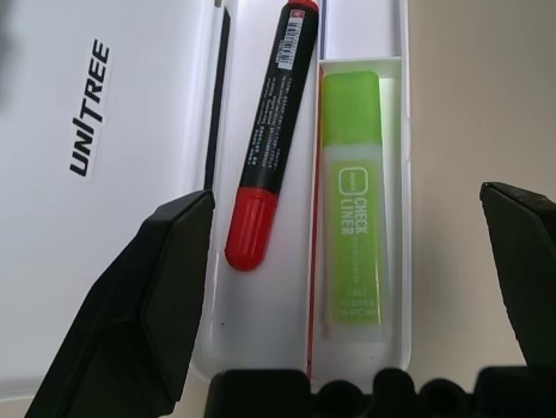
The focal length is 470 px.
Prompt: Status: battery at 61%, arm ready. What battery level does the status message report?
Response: The battery is at 61%.

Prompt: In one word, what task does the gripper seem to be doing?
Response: Grasping

Prompt: Depth of the spot at pixel (323, 332) from the viewer?
Response: About 185 mm

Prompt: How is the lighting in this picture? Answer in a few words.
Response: Soft and slightly dim

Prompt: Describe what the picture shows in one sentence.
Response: A black gripper is positioned over an open white case that holds a red and black marker and a green highlighter.

